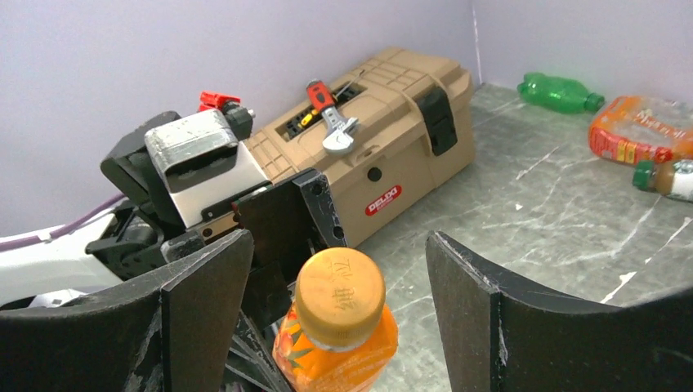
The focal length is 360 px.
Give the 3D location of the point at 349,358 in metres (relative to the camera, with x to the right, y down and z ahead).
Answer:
(-0.002, 0.078, 0.167)

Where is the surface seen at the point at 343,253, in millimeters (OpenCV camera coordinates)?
(-4, 26, 157)

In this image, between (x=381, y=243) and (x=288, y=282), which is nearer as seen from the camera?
(x=288, y=282)

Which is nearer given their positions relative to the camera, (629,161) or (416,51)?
(629,161)

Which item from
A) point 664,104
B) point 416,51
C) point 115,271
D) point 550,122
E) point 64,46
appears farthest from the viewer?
point 416,51

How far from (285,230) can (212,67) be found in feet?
1.566

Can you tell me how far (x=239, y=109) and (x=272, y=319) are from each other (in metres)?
0.150

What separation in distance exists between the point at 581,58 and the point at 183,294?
30.40 inches

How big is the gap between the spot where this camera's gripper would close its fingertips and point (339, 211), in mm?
426

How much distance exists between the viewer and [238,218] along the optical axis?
224 mm

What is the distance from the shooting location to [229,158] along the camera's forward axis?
0.218 meters

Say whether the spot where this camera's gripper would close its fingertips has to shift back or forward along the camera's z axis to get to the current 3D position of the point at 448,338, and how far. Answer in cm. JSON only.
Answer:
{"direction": "back", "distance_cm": 3.3}

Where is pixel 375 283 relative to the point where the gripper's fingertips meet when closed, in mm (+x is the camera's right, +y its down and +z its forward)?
(15, 19, 1)

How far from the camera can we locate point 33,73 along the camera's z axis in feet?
1.649

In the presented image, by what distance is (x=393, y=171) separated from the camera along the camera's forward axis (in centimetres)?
59.2

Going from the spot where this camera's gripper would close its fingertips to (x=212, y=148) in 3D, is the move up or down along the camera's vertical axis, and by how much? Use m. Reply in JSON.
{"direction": "up", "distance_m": 0.043}

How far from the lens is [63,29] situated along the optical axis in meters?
0.497

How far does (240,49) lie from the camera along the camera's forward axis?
613mm

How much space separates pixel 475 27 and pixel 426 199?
1.488 ft

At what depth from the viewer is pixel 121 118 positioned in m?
0.574

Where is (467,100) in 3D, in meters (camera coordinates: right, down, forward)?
(0.185, -0.151, 0.573)

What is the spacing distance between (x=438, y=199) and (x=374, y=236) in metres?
0.137

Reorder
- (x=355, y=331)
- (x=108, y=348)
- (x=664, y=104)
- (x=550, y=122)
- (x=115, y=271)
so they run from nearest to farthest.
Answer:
1. (x=108, y=348)
2. (x=355, y=331)
3. (x=115, y=271)
4. (x=664, y=104)
5. (x=550, y=122)

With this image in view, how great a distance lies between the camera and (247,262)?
0.144 metres

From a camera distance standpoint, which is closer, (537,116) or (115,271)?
(115,271)

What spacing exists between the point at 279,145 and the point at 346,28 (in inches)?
11.16

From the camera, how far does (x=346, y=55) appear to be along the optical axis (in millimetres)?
708
